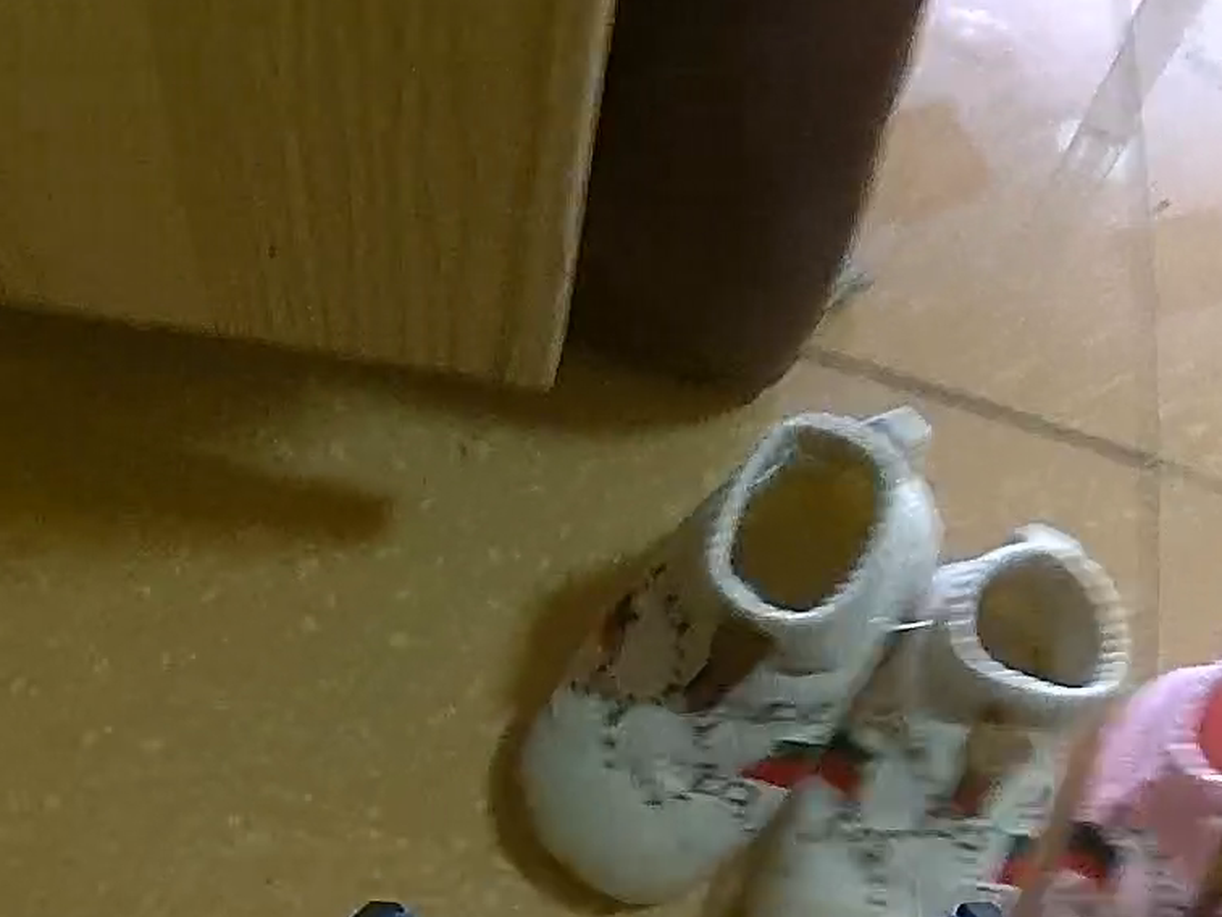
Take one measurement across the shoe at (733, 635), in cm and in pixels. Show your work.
Actual span ≈ 6.1 cm
Endpoints: (646, 574), (843, 712)
Span in the image = √((843 - 646)² + (712 - 574)²) = 241 px
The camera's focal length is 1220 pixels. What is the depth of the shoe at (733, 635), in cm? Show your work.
Depth = focal length · actual span / span in the image = 1220 · 6.1 / 241 = 30.9 cm
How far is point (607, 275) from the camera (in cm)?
35.6
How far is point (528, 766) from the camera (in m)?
0.313
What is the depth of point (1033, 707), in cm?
28.0
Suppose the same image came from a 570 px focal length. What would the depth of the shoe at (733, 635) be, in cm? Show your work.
Depth = focal length · actual span / span in the image = 570 · 6.1 / 241 = 14.4 cm
